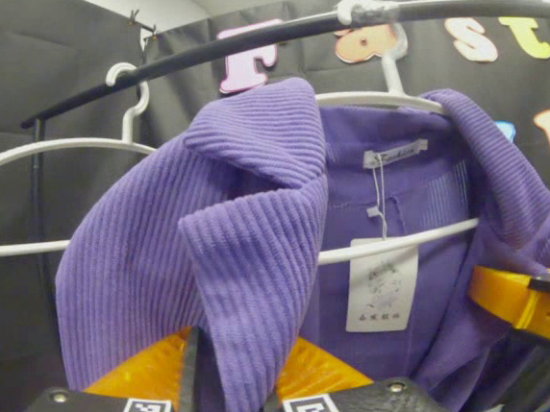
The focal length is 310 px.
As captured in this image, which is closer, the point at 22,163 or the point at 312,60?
the point at 22,163

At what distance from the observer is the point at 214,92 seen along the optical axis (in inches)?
39.25

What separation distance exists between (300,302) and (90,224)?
0.091 m

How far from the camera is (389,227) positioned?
17.5 centimetres

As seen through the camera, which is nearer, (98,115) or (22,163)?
(22,163)

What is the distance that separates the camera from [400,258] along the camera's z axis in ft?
0.541

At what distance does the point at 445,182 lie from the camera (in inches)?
6.97

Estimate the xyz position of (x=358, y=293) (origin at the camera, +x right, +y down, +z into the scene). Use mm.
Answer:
(50, 58, 170)

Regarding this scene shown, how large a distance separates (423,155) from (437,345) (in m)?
0.135

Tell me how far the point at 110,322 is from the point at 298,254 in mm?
86

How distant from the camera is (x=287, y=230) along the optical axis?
95mm

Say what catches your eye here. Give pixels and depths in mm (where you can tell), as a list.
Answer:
- purple ribbed garment (212, 241): 91 mm
- white hanger (399, 98)
- dark rail (270, 32): 223 mm

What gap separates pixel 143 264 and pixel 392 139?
0.501 ft

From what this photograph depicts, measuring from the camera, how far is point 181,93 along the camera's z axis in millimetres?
1014

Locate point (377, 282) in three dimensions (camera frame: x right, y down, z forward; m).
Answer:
(0.060, 0.051, 0.167)

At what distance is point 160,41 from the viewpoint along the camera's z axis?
107.2cm

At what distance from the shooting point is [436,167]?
0.584 ft

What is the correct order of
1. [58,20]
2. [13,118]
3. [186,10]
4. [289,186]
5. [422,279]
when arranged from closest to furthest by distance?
[289,186], [422,279], [13,118], [58,20], [186,10]
